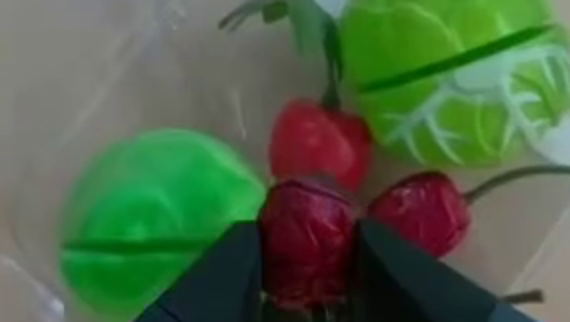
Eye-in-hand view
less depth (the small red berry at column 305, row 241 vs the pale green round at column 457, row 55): The small red berry
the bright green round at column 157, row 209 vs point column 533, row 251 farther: Point column 533, row 251
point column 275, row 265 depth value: 9.9 centimeters
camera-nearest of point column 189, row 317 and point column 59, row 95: Point column 189, row 317
